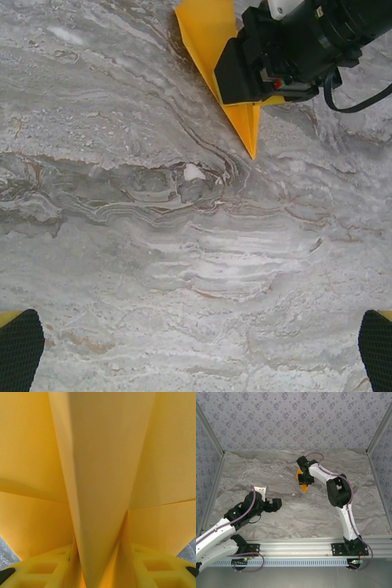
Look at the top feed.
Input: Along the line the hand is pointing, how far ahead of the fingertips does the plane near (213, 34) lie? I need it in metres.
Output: 0.329 metres or so.
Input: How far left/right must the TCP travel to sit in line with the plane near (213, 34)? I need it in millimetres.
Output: That's 13 millimetres to the right.
